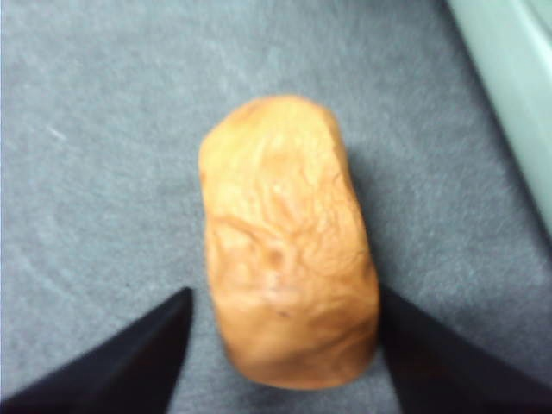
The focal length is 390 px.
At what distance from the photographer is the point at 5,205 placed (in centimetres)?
15.4

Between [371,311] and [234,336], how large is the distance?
38 mm

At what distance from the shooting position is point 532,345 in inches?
5.72

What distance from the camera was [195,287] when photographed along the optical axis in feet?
0.49

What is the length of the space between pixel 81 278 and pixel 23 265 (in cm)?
2.3

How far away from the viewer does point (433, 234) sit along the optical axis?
15.5 cm

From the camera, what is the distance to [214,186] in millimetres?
115

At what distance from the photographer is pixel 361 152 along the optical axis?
6.45 inches

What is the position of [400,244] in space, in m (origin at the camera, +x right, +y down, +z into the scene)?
(0.047, 0.015, 0.154)

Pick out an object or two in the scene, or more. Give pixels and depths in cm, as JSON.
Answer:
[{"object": "potato", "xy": [290, 277], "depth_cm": 10.3}]

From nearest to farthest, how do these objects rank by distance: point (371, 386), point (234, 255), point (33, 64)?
point (234, 255) < point (371, 386) < point (33, 64)

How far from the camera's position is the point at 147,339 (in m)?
0.09

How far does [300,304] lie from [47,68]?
153 mm

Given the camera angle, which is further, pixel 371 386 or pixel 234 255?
pixel 371 386

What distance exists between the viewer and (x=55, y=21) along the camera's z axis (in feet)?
0.58

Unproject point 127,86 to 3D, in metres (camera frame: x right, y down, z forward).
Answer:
(-0.067, -0.052, 0.169)

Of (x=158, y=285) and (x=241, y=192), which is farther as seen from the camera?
(x=158, y=285)

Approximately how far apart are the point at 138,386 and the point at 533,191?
135 millimetres
